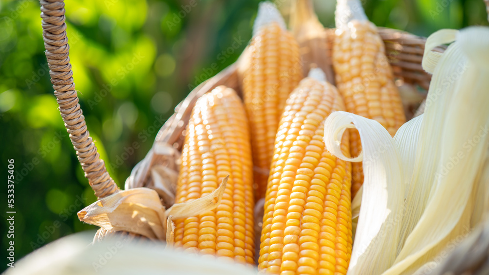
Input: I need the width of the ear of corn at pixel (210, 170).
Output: about 47 millimetres
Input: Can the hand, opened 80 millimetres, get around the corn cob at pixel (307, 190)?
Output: yes
